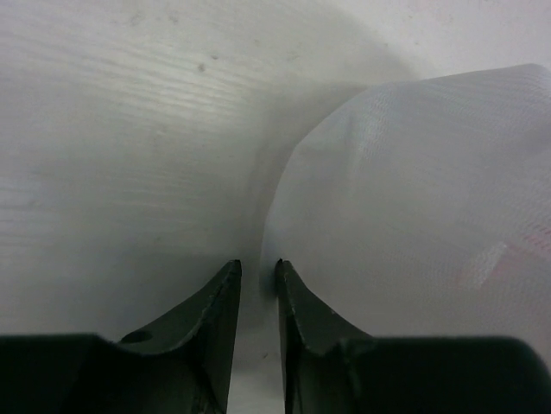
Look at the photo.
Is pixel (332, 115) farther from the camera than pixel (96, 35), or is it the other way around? pixel (332, 115)
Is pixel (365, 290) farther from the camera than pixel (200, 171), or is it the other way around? pixel (365, 290)
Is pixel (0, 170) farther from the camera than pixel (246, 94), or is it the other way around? pixel (246, 94)
